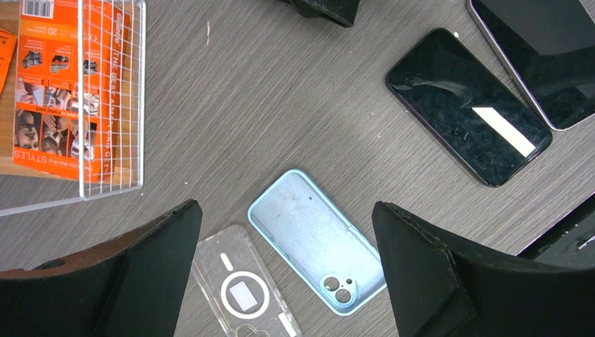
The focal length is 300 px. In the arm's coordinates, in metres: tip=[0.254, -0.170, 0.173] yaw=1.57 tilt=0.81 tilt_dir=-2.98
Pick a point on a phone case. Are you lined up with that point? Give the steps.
Phone case: at (294, 215)
Spot straight below the gripper: (319, 176)
Gap right in the image ≈ -0.026 m
Gap up in the image ≈ -0.041 m
Image right, in the arm's axes = (cos(yaw), sin(yaw)) = (cos(1.57), sin(1.57)) = (0.001, 1.000)
Image up, in the arm's axes = (-sin(yaw), cos(yaw)) = (-1.000, 0.001)
Move = gap right × image right + gap up × image up = -0.026 × (0.001, 1.000) + (-0.041) × (-1.000, 0.001) = (0.041, -0.026) m
Goal = tip + move = (0.254, -0.170) + (0.041, -0.026) = (0.295, -0.196) m
Length of the move = √(0.041² + (-0.026)²) = 0.049 m
Lined up (within 0.02 m)? 0.049 ≥ 0.02, so no
